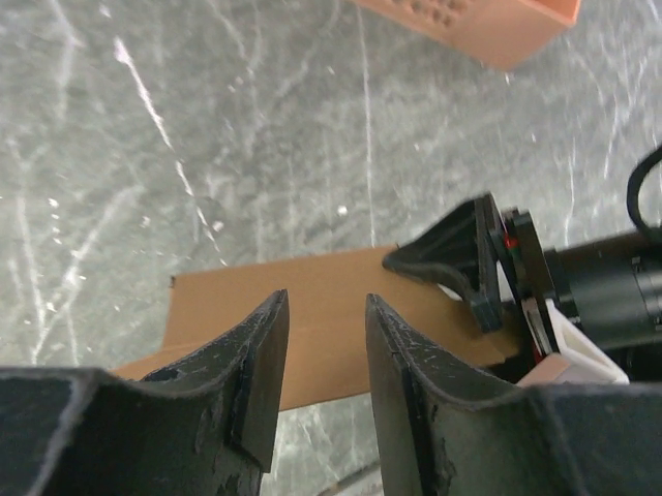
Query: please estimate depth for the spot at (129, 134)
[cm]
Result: Approximately 33.5 cm
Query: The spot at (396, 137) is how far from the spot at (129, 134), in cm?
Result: Approximately 23.7 cm
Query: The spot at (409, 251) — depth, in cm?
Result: Approximately 27.7 cm
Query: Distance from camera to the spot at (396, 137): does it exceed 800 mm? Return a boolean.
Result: False
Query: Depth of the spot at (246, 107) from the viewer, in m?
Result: Approximately 0.357 m
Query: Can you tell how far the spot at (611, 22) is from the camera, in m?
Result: Approximately 0.449 m
